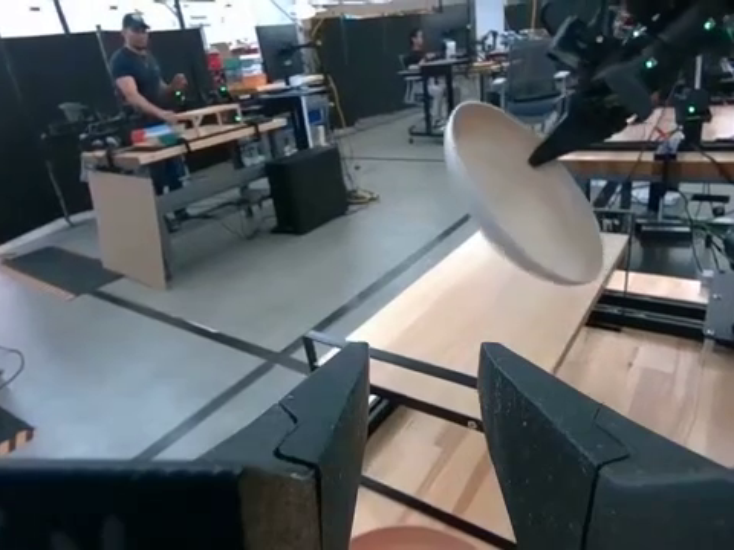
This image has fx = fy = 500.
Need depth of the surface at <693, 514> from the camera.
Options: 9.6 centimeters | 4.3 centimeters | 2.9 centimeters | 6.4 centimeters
4.3 centimeters

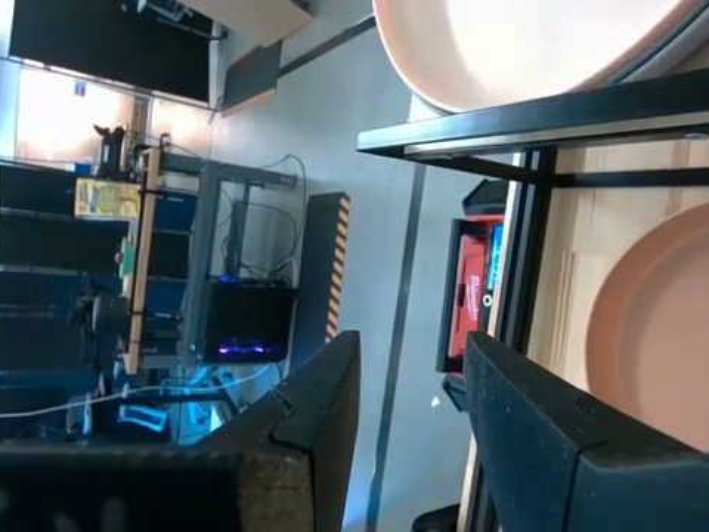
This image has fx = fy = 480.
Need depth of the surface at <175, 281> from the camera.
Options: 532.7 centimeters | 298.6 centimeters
298.6 centimeters

